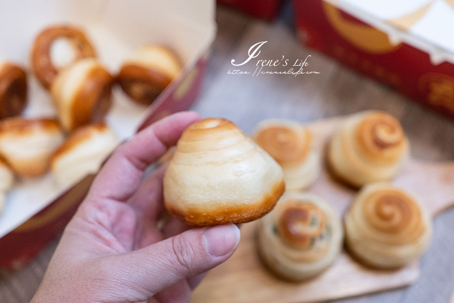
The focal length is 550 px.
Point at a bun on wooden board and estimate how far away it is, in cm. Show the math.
Position in the image: (299, 236)
Endpoints: (275, 273), (323, 200)
Size in pixels = sqrt((323 - 275)^2 + (273 - 200)^2) = 87 px
Real size: about 5.2 cm
Depth = focal length * real size / size in pixels = 550 * 5.2 / 87 = 32.9 cm
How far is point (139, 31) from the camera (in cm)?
42.1
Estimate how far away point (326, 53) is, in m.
0.413
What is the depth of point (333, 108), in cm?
40.0
